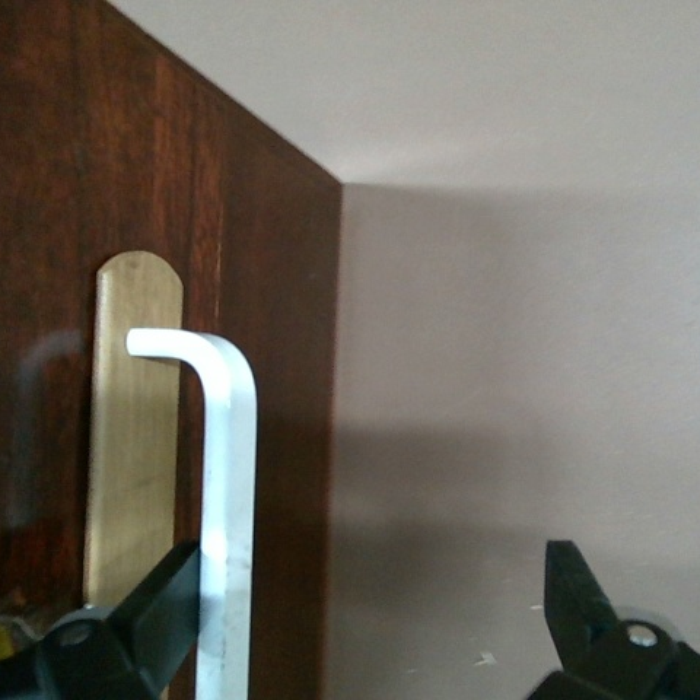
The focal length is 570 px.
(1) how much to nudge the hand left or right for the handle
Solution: 0.036 meters to the left.
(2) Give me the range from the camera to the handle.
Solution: ~0.140 meters.
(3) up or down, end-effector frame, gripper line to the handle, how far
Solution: 0.018 meters up.
